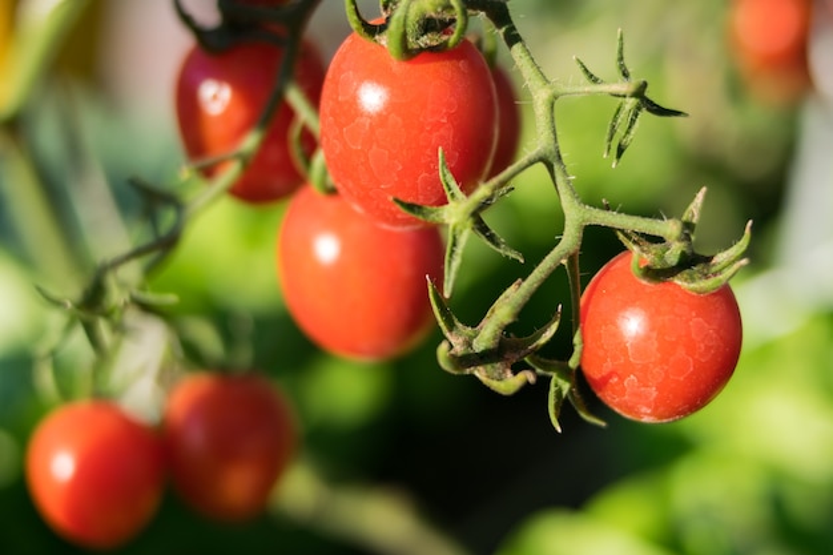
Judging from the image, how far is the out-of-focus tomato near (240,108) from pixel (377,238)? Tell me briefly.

They're about 0.034 metres apart.

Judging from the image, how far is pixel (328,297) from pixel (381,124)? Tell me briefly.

They're about 0.068 metres apart.

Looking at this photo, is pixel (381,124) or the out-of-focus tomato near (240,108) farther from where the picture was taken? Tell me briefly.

The out-of-focus tomato near (240,108) is farther.

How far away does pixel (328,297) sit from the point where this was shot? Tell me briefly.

Maybe 0.296 metres.

